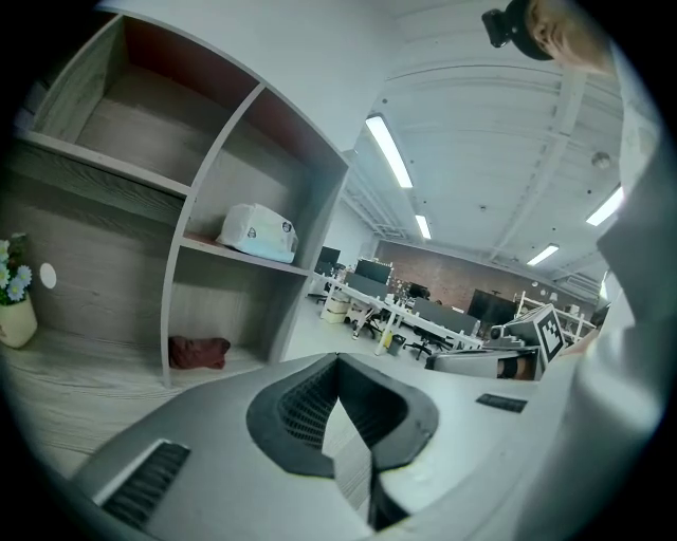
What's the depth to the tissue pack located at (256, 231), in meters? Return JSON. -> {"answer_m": 0.258}
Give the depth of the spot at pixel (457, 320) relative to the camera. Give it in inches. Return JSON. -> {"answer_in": 70.5}
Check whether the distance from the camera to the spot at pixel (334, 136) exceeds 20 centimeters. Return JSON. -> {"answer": true}
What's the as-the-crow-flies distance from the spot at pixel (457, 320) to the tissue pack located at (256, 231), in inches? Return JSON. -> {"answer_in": 95.1}
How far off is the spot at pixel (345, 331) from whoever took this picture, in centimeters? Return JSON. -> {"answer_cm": 287.2}
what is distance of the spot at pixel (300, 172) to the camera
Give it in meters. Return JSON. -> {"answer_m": 0.400}
